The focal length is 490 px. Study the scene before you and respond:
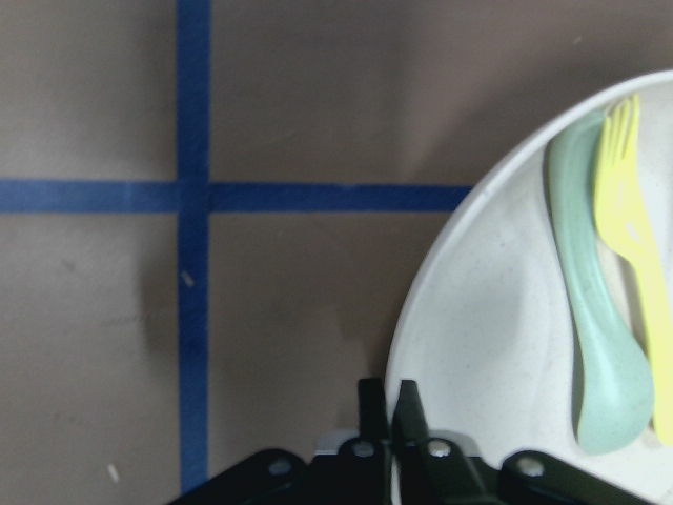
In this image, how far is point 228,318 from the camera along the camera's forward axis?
17.9 cm

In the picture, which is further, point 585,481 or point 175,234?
point 175,234

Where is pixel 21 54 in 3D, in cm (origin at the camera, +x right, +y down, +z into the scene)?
(-9.3, -5.7, 14.0)

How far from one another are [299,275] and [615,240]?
0.12 metres

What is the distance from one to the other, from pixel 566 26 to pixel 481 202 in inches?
3.48

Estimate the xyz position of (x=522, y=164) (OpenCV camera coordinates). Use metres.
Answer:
(0.061, -0.030, 0.170)

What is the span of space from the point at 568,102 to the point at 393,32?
83 millimetres

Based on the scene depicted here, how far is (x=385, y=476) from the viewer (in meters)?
0.10

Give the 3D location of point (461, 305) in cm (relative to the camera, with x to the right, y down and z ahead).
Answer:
(4.2, 1.9, 17.8)

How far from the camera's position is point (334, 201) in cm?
18.1

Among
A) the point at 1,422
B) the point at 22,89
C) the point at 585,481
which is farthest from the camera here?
the point at 1,422

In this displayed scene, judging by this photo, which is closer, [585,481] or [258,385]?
[585,481]

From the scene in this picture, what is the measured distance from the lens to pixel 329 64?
0.17 metres

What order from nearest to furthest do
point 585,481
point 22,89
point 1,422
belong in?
point 585,481 → point 22,89 → point 1,422

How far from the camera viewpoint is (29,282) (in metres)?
0.16

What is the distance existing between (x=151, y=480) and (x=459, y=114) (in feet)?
0.59

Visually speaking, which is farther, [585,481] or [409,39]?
[409,39]

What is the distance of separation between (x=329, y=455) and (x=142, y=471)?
110mm

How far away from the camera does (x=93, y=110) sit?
0.491 ft

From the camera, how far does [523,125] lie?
199 mm

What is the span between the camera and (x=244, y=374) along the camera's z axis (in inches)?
7.34

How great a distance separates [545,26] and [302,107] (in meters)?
0.10

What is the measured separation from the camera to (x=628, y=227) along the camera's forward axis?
0.18 metres
